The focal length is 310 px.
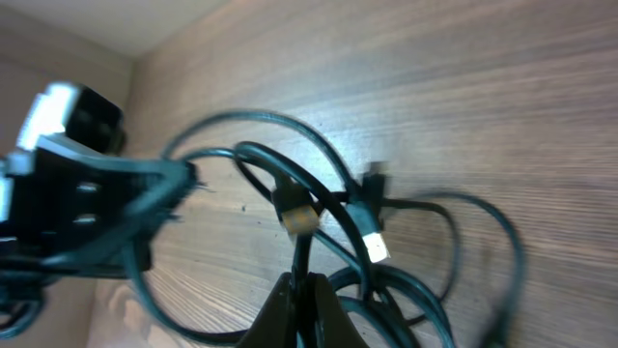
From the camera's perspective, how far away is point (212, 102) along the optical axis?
564 mm

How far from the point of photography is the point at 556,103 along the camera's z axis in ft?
0.778

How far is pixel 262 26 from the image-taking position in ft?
1.647

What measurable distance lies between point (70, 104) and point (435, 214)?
0.993 feet

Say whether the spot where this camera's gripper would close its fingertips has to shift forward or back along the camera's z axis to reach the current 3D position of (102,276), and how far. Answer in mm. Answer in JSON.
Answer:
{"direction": "forward", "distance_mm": 116}

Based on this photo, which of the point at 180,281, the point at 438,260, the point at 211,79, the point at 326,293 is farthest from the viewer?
the point at 211,79

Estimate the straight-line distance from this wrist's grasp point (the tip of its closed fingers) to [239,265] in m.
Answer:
0.376

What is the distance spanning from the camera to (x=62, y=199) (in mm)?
184

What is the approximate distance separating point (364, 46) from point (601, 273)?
29.5cm

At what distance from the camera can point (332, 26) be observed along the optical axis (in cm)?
40.1

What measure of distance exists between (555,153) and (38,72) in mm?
970

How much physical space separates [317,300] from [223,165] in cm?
46.0

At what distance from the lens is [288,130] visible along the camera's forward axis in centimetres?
42.5

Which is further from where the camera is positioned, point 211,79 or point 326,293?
point 211,79

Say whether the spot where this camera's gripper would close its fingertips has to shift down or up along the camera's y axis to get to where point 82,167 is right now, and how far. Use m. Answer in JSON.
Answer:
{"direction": "up", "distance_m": 0.038}

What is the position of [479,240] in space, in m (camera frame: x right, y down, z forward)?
(0.144, 0.055, 0.257)

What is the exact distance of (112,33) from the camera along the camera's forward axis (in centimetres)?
74.3

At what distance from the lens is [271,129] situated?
448 mm

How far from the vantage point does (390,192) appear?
31.5cm

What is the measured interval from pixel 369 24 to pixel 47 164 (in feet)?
1.101

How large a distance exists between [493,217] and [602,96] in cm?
11.2

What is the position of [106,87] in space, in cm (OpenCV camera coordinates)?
(-52.8, -22.7, 82.3)

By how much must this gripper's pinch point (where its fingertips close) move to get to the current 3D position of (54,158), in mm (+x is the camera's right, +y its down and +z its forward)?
(-152, -44, 93)

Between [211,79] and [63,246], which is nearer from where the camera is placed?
[63,246]

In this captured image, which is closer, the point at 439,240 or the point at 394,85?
the point at 439,240

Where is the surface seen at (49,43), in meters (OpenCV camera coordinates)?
(-0.608, -0.307, 0.736)

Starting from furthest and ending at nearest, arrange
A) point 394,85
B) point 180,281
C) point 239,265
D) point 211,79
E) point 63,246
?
point 211,79 → point 180,281 → point 239,265 → point 394,85 → point 63,246
